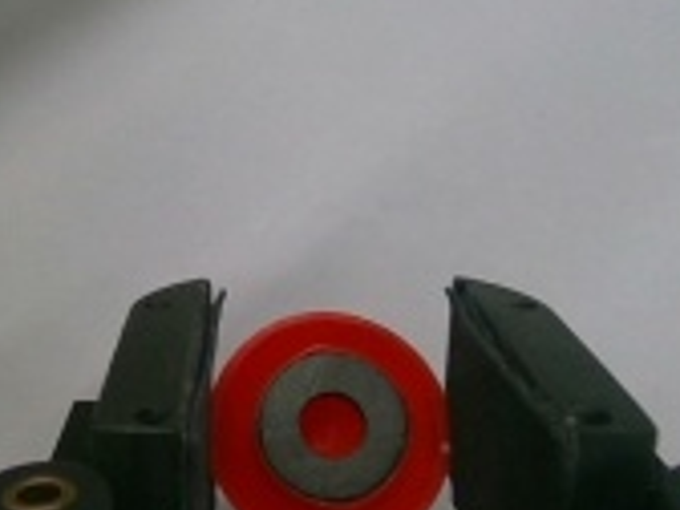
> Distance of the point at <503, 70> from the lens, in cm?
17.9
> Tell me how far into the scene the small red wheel located at <333, 431> sits, measured from the camera. Report lengths in cm.
9.2
> i need the depth for the point at <46, 309>
Report lengths in cm.
13.8
> Can you tell how far the point at <14, 281> is from the camera, in cm?
14.0
